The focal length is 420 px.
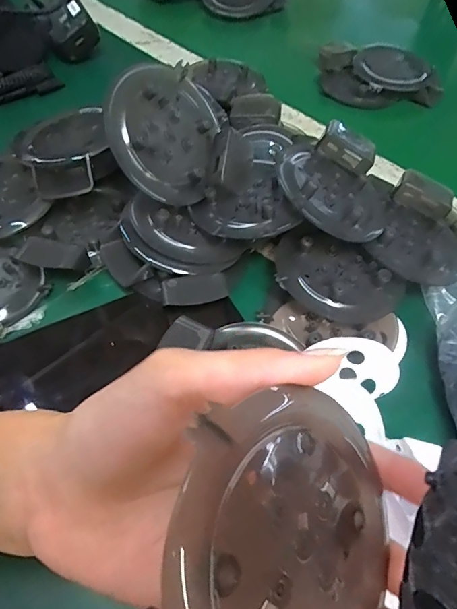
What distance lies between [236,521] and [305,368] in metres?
0.048

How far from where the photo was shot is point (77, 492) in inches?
5.39

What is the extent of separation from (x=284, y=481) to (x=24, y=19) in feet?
1.644

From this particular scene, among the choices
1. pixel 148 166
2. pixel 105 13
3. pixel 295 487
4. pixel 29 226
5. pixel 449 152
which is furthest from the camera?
pixel 449 152

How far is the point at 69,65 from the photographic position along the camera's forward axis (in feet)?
1.499

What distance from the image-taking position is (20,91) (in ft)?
1.362

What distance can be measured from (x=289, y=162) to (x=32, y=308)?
203mm

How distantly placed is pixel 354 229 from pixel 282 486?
8.24 inches

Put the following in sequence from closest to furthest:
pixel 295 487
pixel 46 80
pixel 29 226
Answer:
pixel 295 487 → pixel 29 226 → pixel 46 80

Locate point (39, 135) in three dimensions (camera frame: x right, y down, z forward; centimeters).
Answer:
(-15.2, -13.6, 33.5)

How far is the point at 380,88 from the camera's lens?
0.443m

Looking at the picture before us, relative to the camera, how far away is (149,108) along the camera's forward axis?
26.6cm

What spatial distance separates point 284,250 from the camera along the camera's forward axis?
0.300 meters

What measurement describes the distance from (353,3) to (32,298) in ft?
2.530

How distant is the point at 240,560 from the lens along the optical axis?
108 millimetres

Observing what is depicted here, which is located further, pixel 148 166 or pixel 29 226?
pixel 29 226

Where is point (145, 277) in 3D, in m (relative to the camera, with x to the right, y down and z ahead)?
(-0.057, -0.019, 0.287)

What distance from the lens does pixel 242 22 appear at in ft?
1.793

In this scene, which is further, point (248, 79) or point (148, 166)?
point (248, 79)

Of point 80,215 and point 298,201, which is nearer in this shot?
point 298,201

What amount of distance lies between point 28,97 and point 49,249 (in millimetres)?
240

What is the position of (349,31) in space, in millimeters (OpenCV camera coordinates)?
(220, -496, 759)

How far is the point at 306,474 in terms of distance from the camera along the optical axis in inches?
5.08
